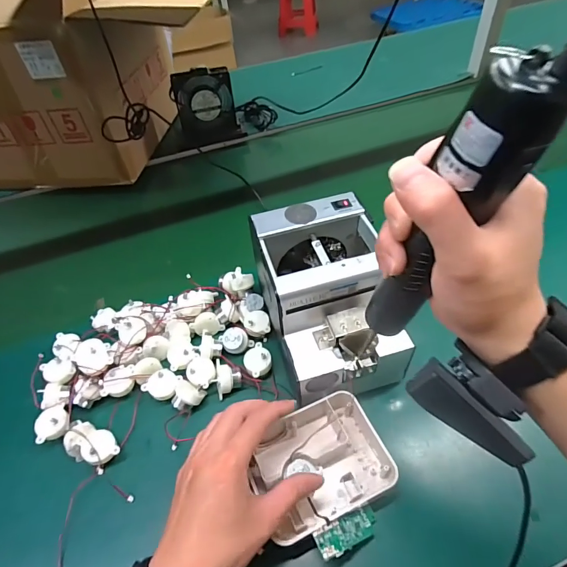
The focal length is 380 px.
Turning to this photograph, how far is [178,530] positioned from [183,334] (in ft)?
0.749

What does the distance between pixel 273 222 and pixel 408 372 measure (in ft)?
0.695

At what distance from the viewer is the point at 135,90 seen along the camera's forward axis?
73.8cm

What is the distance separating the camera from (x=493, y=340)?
215mm

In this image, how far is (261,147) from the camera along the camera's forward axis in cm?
86.9

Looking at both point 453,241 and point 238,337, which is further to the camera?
point 238,337

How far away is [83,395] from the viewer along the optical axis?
427 millimetres

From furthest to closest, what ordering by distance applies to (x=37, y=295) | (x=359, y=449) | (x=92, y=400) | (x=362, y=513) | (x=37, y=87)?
1. (x=37, y=295)
2. (x=37, y=87)
3. (x=92, y=400)
4. (x=359, y=449)
5. (x=362, y=513)

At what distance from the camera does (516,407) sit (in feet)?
0.703

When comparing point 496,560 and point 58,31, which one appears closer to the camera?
point 496,560

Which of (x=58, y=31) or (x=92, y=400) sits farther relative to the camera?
(x=58, y=31)

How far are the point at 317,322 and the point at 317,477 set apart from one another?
5.74 inches

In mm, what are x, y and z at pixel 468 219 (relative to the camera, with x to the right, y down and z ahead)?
(90, -31, 186)

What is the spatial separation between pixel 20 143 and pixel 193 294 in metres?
0.486

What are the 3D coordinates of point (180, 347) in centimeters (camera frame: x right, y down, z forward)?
(-12.4, 7.6, 45.9)

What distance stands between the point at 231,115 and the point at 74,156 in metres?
0.327

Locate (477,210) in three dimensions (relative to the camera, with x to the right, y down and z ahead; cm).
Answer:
(9.5, -3.6, 18.7)

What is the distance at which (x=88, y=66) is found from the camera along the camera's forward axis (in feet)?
1.959

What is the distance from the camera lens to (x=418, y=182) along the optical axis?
0.186 metres

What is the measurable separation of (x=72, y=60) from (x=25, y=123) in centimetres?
16.5

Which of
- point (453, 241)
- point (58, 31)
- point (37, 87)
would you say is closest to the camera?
point (453, 241)

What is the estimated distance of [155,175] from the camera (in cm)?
82.3

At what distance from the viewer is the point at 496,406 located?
0.707ft
